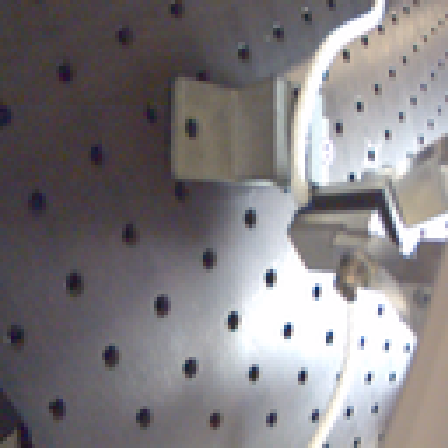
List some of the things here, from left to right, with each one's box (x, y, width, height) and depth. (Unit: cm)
perforated metal panel: [0, 0, 444, 448], 13.2 cm
white cable: [290, 0, 95, 206], 13.4 cm

